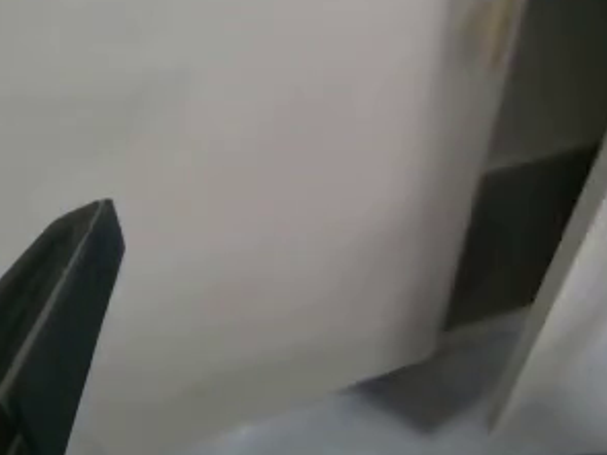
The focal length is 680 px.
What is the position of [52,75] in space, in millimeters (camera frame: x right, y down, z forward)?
(-153, -93, 419)

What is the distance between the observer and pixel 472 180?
2.059ft

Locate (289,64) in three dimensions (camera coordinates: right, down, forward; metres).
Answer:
(-0.009, -0.113, 0.474)

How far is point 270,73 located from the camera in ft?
1.550

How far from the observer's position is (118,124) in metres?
0.460

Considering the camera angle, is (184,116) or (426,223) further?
(426,223)

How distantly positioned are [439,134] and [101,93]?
0.918 feet

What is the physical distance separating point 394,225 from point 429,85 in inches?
6.07

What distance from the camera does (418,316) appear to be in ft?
2.524

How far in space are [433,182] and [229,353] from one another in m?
0.270

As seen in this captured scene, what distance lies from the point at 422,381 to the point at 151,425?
395mm

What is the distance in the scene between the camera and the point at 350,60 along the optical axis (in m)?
0.489

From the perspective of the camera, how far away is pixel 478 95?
1.829ft

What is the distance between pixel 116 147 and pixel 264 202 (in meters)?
0.135

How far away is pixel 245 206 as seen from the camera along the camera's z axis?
55.5 cm

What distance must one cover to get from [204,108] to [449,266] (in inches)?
14.11

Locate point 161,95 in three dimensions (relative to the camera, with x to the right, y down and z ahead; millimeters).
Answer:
(-94, -88, 456)

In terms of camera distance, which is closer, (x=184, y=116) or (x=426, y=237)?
(x=184, y=116)

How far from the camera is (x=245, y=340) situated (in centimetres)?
68.9

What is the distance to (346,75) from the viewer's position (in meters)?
0.496

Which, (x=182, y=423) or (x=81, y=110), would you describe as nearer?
(x=81, y=110)
